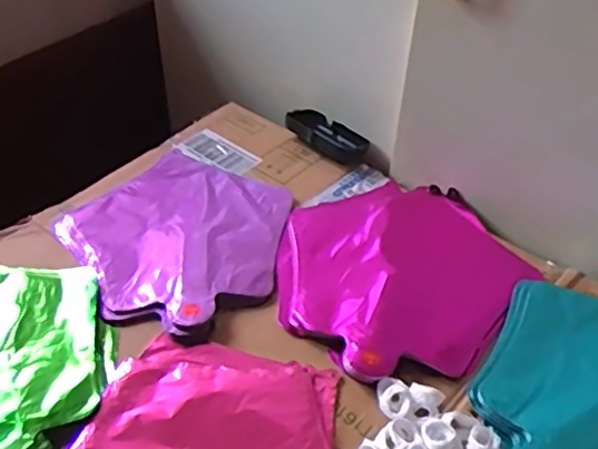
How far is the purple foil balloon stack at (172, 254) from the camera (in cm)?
70.5
